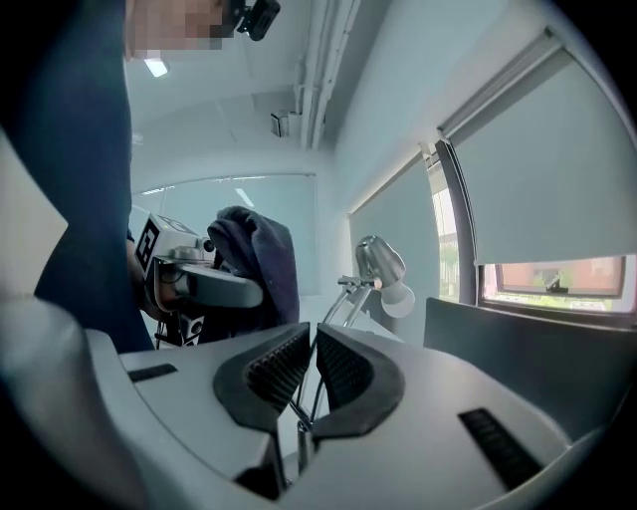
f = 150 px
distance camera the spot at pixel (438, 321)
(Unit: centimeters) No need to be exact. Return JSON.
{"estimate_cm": 42}
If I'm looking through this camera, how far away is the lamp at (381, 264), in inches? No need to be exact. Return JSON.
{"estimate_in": 7}
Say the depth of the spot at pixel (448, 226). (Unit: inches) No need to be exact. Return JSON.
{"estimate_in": 24}
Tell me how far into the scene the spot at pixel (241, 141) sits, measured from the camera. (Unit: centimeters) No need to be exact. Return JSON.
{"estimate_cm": 175}
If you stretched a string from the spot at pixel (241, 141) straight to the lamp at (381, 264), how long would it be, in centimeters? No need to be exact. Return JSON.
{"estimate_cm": 257}
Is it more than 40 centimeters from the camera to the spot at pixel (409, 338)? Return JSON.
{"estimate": true}
